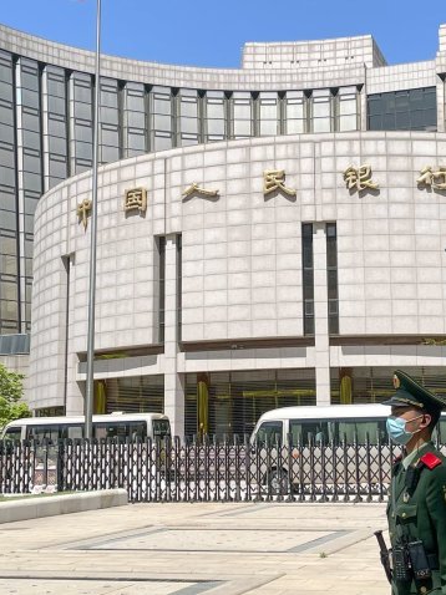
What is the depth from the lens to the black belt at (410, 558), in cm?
484.8
